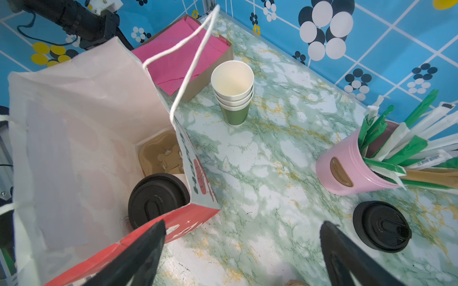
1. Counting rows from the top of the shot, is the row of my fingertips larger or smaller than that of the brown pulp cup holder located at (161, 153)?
larger
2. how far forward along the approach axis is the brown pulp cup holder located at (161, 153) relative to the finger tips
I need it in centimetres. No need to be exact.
about 28 cm
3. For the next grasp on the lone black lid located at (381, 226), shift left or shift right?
right
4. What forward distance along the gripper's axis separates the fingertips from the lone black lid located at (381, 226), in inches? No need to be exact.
about 6 in
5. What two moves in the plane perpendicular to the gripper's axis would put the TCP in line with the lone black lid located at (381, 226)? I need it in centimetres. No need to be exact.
right: 28 cm, then down: 20 cm
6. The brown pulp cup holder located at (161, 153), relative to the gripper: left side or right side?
left
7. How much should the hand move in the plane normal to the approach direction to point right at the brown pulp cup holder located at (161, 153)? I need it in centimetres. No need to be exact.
left: 19 cm, then down: 12 cm
